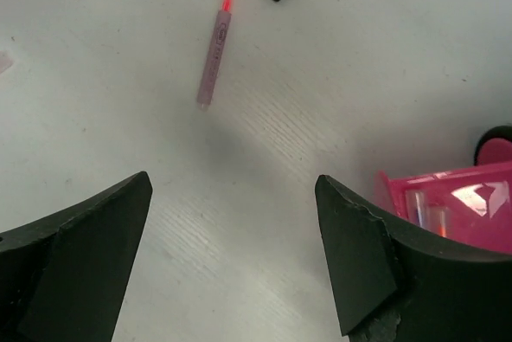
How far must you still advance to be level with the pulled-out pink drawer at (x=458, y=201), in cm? The gripper's remaining advance to be level with the pulled-out pink drawer at (x=458, y=201) is 2.7 cm.
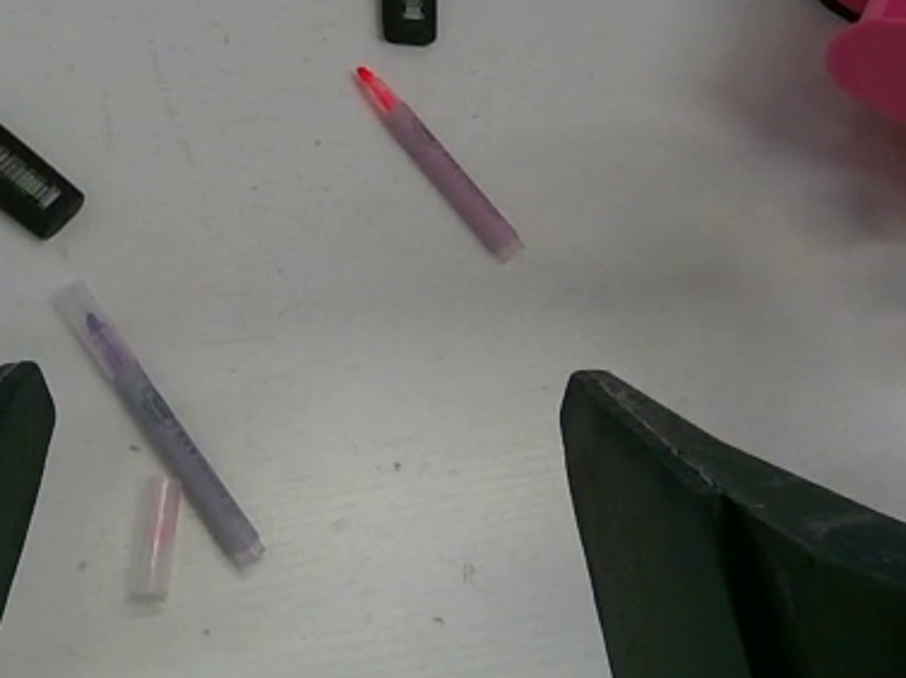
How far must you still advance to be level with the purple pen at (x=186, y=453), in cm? The gripper's remaining advance to be level with the purple pen at (x=186, y=453) is 8.2 cm.
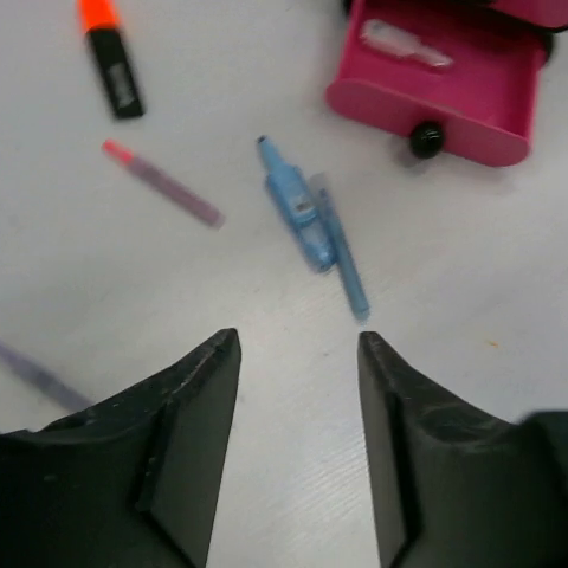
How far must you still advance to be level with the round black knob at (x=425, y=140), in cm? The gripper's remaining advance to be level with the round black knob at (x=425, y=140) is 24.5 cm.
